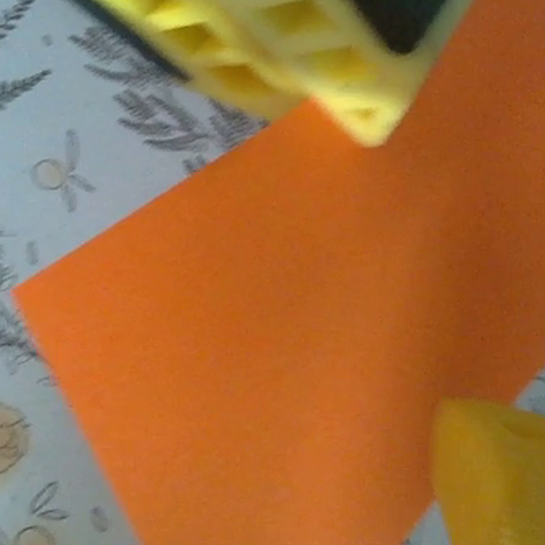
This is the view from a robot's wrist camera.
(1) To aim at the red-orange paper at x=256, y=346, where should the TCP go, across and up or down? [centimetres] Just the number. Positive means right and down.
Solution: 0.8, -0.7
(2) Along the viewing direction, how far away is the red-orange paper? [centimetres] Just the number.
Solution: 10.1
